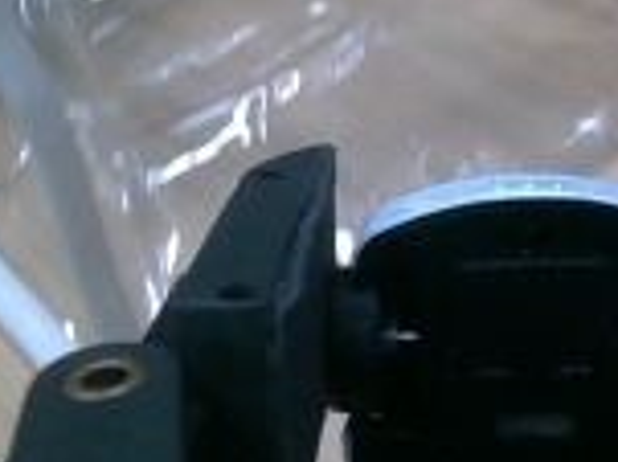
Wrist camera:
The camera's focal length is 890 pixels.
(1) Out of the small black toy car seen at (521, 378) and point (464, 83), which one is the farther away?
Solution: point (464, 83)
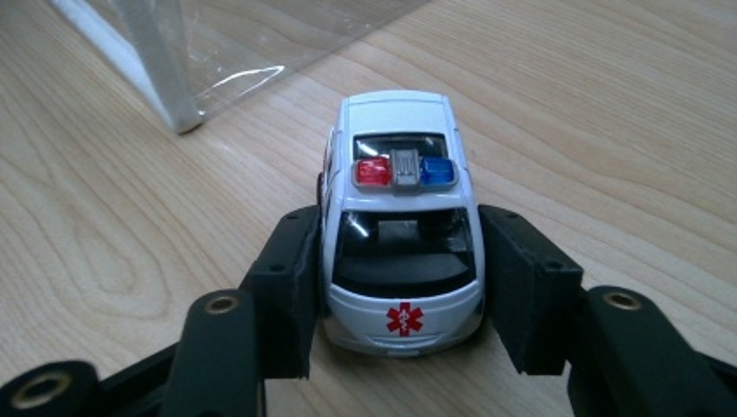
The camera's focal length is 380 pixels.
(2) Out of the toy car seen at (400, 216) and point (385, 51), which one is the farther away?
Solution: point (385, 51)
